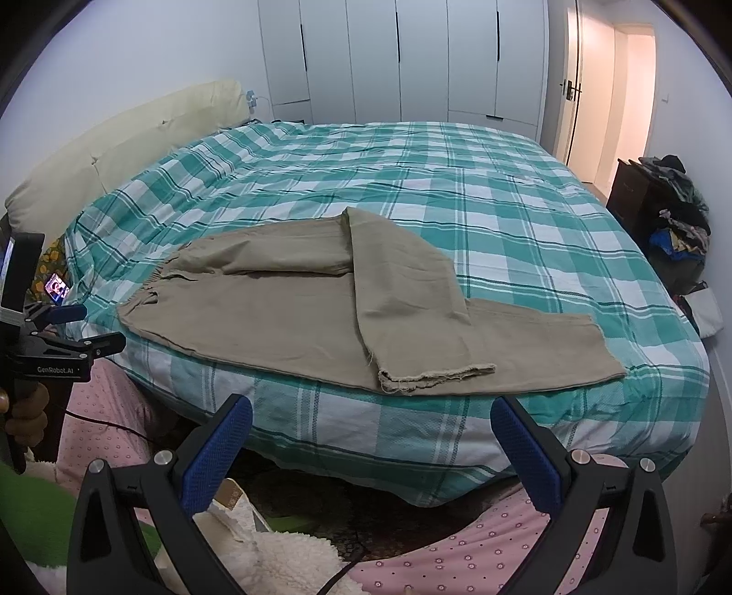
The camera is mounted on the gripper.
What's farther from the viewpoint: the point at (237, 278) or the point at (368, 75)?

point at (368, 75)

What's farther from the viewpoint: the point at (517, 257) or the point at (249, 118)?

point at (249, 118)

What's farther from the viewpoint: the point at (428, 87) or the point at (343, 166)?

point at (428, 87)

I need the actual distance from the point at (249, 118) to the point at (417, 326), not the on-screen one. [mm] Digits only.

1904

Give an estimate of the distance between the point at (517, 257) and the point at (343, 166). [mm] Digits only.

695

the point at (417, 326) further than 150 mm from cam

Yep

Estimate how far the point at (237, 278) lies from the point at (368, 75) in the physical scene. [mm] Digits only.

2163

